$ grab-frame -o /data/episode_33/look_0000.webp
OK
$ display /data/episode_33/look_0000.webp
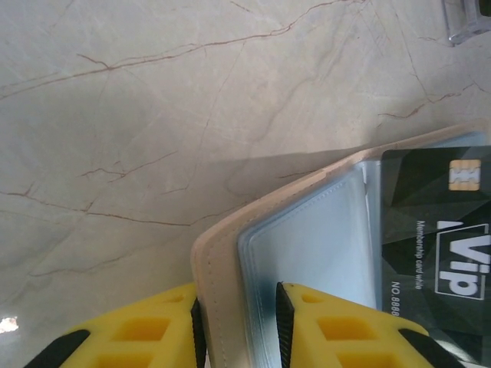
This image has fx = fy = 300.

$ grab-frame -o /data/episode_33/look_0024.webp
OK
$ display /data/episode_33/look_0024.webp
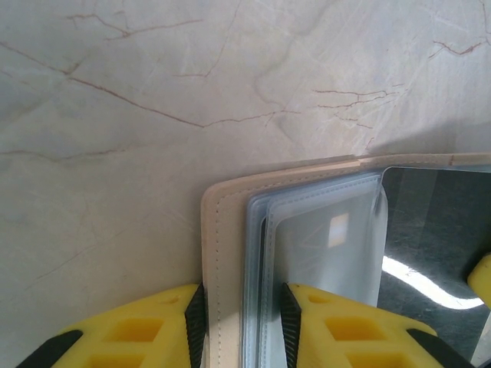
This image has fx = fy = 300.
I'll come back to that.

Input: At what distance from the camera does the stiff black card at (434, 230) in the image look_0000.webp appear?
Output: about 109 millimeters
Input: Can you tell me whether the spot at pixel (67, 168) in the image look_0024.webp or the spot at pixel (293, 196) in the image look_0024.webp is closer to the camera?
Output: the spot at pixel (67, 168) in the image look_0024.webp
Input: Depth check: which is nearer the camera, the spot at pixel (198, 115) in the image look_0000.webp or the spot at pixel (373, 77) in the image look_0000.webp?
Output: the spot at pixel (198, 115) in the image look_0000.webp
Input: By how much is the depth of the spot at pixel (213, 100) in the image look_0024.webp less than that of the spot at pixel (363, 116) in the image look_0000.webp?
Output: 48 millimeters
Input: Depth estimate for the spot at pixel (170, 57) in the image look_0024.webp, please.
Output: about 67 millimeters
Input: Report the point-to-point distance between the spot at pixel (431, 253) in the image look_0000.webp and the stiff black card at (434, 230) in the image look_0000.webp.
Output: about 9 millimeters
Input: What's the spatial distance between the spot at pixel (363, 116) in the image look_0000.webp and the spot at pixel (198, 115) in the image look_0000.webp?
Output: about 70 millimeters
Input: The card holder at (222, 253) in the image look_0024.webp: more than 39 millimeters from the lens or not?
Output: yes
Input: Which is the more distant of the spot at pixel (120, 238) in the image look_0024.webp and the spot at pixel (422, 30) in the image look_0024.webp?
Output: the spot at pixel (422, 30) in the image look_0024.webp
